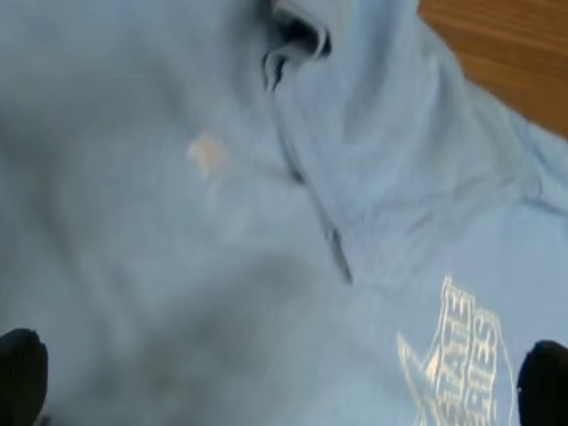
[request] left or right to line up w/ the cloth located at [181, 166]?
A. left
B. right
[reply] A
[request] What's the range from the camera to the cloth located at [181, 166]?
A. 35.2 cm
B. 10.0 cm
C. 65.9 cm
D. 18.8 cm
[reply] D
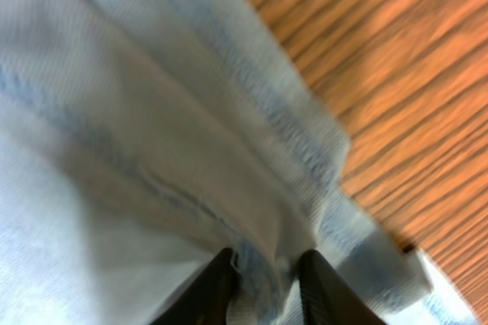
[request] left or right to line up w/ the cloth located at [158, 147]?
A. right
B. left
[reply] B
[request] What's the range from the camera to the cloth located at [158, 147]?
A. 19.6 cm
B. 9.0 cm
C. 42.7 cm
[reply] B
